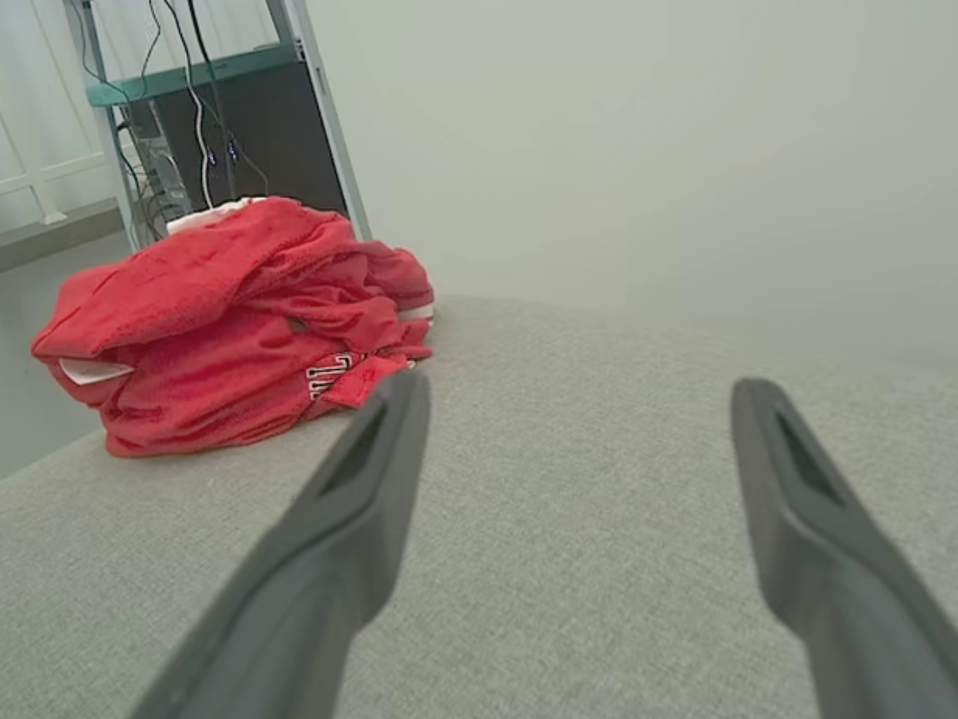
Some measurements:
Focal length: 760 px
- I'd like the real length of the red garment, please. Use metres. Reply in plain English.
- The length of the red garment is about 0.202 meters.
- gripper aperture needed for the red garment in metres? Reply in plain English.
- The red garment has a width of 0.109 meters.
- Range to the red garment in metres? Reply in plain English.
- The range from the camera to the red garment is 0.387 meters.
